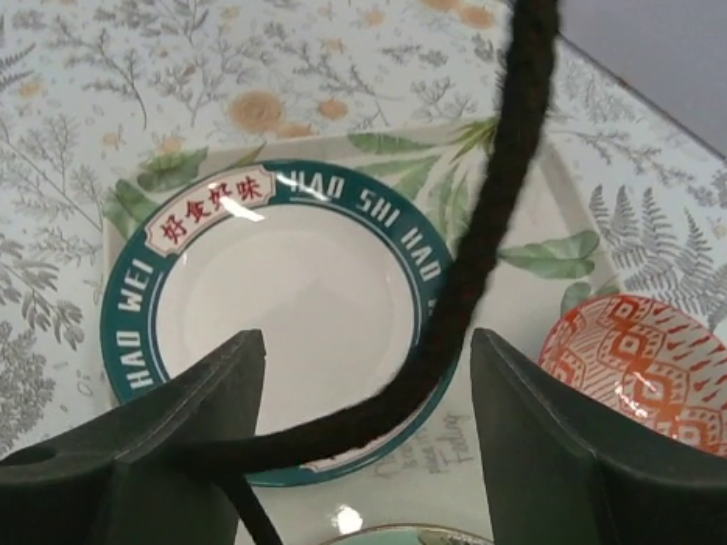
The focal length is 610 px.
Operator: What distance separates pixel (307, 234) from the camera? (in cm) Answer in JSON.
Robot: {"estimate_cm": 38.3}
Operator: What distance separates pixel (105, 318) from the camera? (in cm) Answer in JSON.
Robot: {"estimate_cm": 33.1}
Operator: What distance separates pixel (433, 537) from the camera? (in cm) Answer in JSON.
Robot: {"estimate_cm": 29.2}
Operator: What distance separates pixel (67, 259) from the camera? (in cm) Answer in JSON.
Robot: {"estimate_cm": 37.8}
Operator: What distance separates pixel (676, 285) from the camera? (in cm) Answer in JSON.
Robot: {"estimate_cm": 40.3}
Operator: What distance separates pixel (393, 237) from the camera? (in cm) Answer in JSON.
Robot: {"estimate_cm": 37.8}
